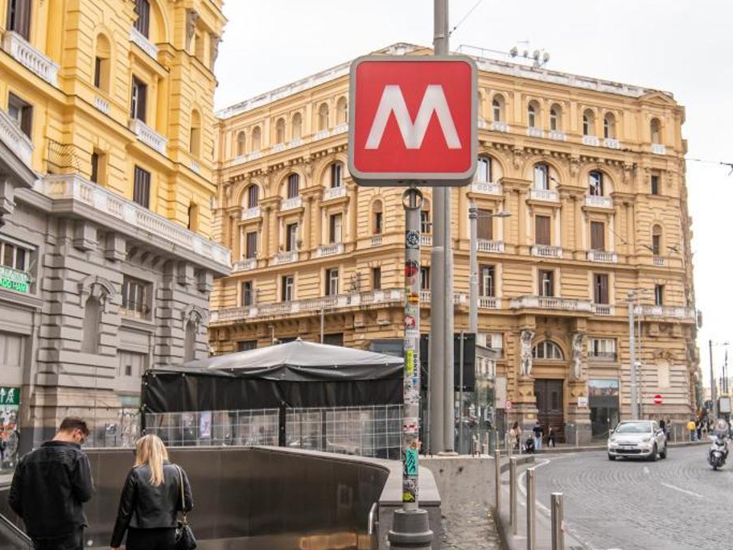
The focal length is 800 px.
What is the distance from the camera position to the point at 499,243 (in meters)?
45.8

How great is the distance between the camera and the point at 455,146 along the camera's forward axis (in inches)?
181

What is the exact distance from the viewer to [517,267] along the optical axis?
151 ft

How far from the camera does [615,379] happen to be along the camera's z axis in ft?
149

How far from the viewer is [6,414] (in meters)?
21.1

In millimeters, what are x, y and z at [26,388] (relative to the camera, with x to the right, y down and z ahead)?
(-8933, 3043, 21820)

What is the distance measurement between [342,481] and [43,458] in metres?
3.54

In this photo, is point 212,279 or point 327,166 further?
point 327,166

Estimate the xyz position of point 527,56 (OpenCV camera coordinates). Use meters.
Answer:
(11.07, -14.77, 54.79)

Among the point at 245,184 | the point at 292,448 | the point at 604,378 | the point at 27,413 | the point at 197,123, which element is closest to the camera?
the point at 292,448

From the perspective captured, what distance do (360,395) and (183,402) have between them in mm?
3532

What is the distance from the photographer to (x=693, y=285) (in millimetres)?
62138

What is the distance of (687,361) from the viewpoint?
160 ft

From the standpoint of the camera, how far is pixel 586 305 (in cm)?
4537

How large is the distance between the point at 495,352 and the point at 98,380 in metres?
12.4

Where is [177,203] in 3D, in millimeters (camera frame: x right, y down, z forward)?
(-6722, -2533, 29637)

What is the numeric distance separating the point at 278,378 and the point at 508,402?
102 ft

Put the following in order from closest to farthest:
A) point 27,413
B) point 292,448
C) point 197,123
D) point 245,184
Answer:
point 292,448 < point 27,413 < point 197,123 < point 245,184

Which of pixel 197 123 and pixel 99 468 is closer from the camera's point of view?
pixel 99 468

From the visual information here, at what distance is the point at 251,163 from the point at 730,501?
142 feet

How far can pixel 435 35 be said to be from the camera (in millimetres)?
11896

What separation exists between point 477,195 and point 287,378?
32.6 meters
